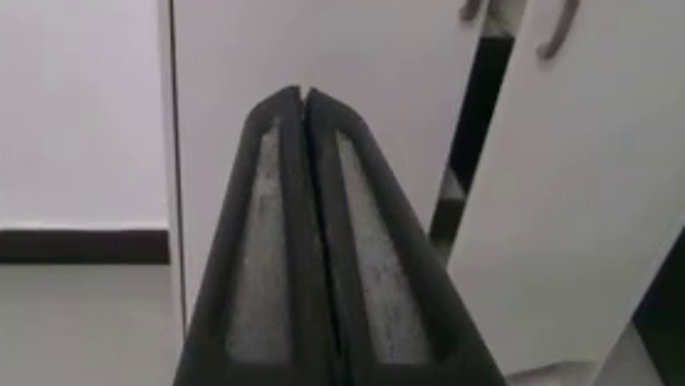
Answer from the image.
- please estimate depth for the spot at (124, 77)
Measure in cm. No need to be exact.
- 90 centimetres
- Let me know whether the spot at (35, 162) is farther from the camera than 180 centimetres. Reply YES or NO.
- NO
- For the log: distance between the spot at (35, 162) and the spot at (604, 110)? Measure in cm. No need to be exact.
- 66 centimetres
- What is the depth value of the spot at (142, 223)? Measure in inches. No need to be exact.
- 42 inches
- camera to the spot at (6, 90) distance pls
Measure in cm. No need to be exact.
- 89 centimetres
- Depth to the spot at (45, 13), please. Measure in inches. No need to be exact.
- 32 inches
